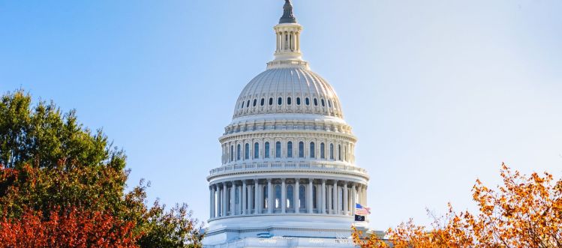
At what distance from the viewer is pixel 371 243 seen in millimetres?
72812

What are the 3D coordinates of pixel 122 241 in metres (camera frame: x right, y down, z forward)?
(-8.12, 6.05, 78.38)

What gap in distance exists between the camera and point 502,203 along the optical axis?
196 ft

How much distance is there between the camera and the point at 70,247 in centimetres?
7219

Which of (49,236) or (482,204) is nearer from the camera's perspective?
(482,204)

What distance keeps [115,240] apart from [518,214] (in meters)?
26.8

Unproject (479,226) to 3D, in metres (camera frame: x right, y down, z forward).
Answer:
(8.04, 4.16, 61.78)

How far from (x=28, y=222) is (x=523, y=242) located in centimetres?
2598

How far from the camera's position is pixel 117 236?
261 ft

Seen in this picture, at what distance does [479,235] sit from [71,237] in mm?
20093

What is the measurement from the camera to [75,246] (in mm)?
72875

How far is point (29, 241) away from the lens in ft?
233

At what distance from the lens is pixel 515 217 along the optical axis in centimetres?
5969

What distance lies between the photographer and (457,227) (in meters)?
63.2

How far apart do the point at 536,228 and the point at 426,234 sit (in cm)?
1636

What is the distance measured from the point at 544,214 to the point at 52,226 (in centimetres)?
2594

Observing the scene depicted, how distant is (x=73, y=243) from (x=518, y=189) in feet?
77.6

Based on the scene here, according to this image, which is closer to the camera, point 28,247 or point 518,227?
point 518,227

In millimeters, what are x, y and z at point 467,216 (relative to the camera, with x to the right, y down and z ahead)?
(7413, 3662, 60594)

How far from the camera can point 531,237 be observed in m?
59.8

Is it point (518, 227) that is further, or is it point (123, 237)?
point (123, 237)
